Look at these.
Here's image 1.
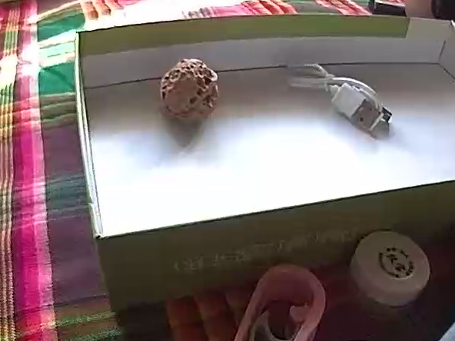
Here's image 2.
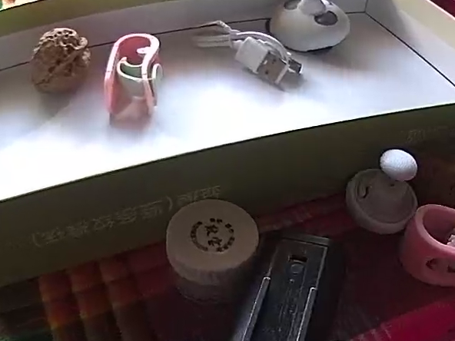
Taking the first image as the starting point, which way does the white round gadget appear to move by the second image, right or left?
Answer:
left
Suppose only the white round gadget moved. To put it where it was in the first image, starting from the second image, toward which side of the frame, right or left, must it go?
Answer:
right
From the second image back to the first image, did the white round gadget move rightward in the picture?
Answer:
yes
